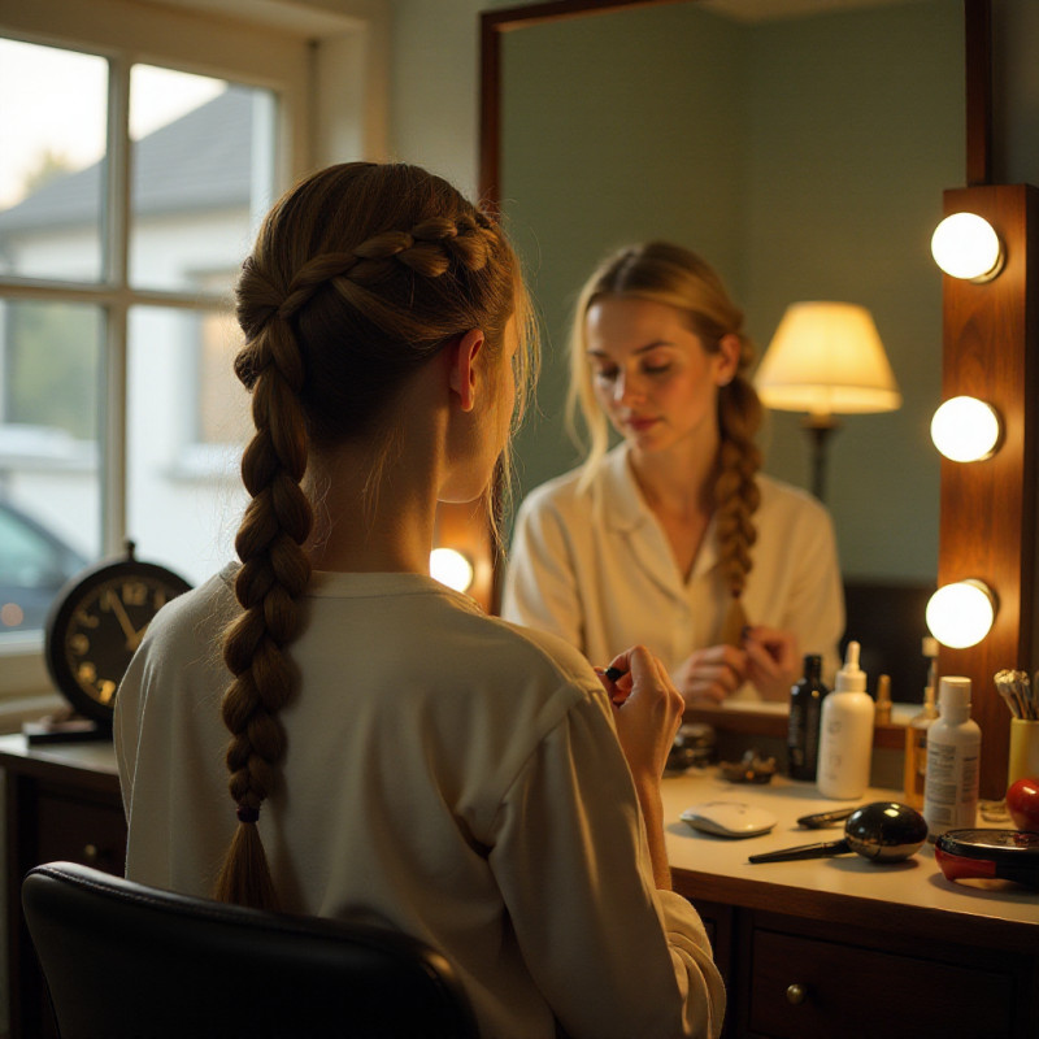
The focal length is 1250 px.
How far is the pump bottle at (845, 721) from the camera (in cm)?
155.6
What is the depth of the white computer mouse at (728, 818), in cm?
140.3
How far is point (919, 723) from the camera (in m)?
1.559
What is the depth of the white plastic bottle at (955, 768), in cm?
139.8
